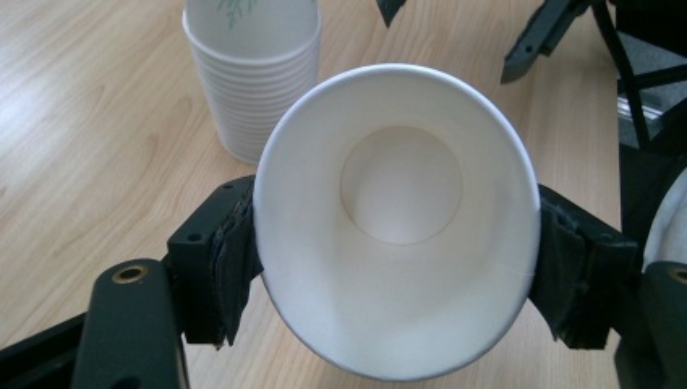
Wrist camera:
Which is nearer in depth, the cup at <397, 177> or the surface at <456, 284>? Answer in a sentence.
Of the cup at <397, 177> and the surface at <456, 284>, nearest the camera position is the surface at <456, 284>.
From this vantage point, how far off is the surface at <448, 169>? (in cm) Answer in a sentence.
The camera sees the surface at <448, 169> at a depth of 12.1 centimeters.
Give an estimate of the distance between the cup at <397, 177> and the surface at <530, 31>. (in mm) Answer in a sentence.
A string stretched from the cup at <397, 177> to the surface at <530, 31> would measure 97 millimeters.
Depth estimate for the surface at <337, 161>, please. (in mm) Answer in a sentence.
From the lens, the surface at <337, 161> is about 119 millimeters away.
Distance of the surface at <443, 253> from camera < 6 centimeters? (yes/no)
no
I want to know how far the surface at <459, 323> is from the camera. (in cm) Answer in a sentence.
The camera is separated from the surface at <459, 323> by 8.8 centimeters.
